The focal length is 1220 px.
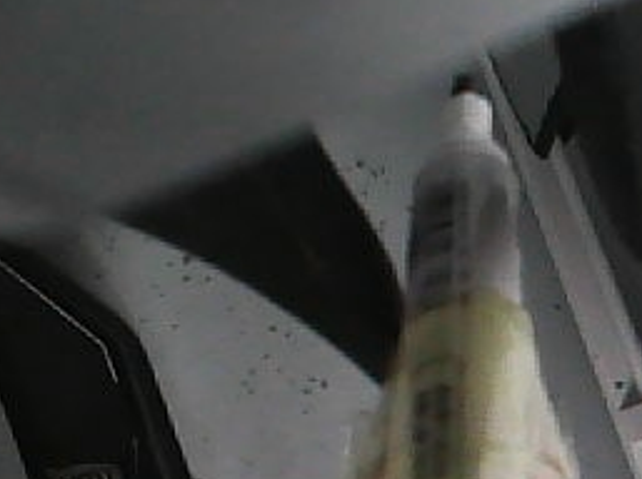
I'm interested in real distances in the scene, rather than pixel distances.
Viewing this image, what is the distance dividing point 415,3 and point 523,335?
0.088 metres

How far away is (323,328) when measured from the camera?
14.5 centimetres

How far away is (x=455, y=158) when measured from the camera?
0.530ft

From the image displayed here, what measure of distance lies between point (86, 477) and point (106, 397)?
3.60 inches

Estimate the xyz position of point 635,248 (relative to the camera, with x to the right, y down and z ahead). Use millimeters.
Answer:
(39, 1, 149)

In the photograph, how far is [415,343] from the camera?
5.40 inches

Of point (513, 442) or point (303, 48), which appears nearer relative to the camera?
point (303, 48)

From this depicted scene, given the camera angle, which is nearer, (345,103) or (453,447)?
(345,103)

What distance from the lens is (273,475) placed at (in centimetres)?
108.4

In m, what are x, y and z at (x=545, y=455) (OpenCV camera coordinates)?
(0.024, 0.023, 0.127)

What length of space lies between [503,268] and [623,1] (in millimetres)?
36

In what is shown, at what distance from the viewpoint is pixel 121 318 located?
1.117 metres

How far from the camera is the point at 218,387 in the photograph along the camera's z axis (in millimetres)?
1102

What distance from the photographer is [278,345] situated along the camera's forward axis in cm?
111.1

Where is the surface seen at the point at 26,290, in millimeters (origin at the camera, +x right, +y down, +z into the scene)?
(-231, 41, 999)

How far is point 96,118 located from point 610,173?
0.319 ft

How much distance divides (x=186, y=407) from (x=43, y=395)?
164 mm

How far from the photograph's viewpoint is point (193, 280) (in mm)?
1125

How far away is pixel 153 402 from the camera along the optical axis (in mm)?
1069
